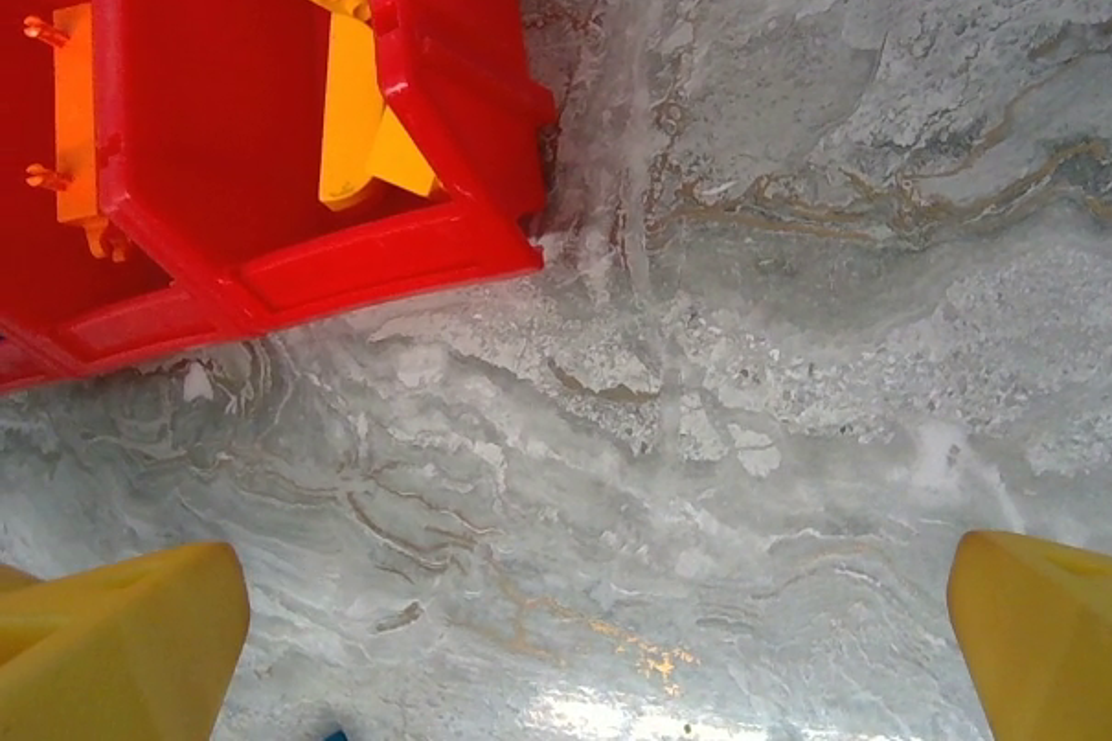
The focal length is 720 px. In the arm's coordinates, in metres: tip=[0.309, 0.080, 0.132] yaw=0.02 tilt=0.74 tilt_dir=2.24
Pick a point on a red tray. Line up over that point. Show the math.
Red tray: pixel (396, 254)
Going straight down, the gripper lands at: (805, 474)
Error right in the picture ≈ -0.108 m
Error up in the picture ≈ 0.065 m
Picture right, in the arm's axes = (cos(yaw), sin(yaw)) = (cos(0.02), sin(0.02)) = (1.000, 0.020)
Picture up, in the arm's axes = (-sin(yaw), cos(yaw)) = (-0.020, 1.000)
Move = error right × picture right + error up × picture up = -0.108 × (1.000, 0.020) + 0.065 × (-0.020, 1.000) = (-0.109, 0.063) m
New position = tip + move = (0.309, 0.080) + (-0.109, 0.063) = (0.200, 0.143) m
Length of the move = √((-0.109)² + 0.063²) = 0.126 m
Lined up before moving (within 0.02 m)? 0.126 ≥ 0.02, so no
